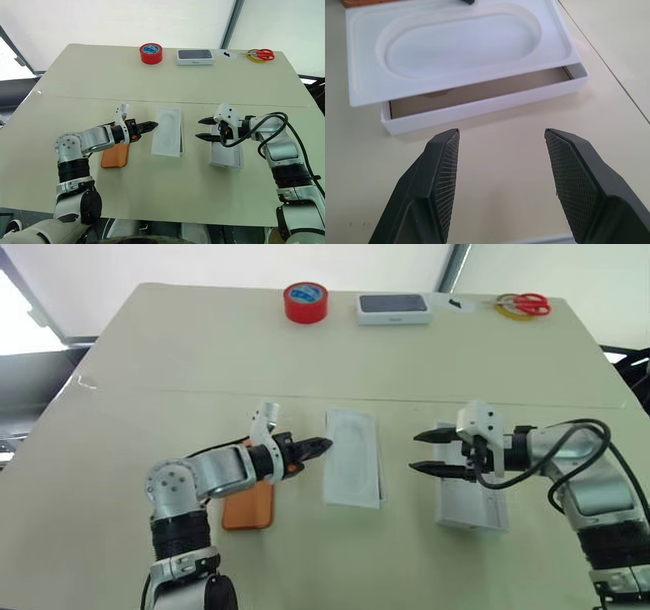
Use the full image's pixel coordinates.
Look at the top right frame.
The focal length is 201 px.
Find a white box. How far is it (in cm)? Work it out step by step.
Location: (492, 101)
Edges: (349, 74), (573, 43)
Span in the image = √((573 - 349)² + (74 - 43)²) = 226 px
Physical span ≈ 18.7 cm
Distance = focal length · physical span / span in the image = 201 · 18.7 / 226 = 16.6 cm
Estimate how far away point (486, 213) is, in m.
0.117
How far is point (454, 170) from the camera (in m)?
0.084
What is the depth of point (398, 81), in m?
0.149
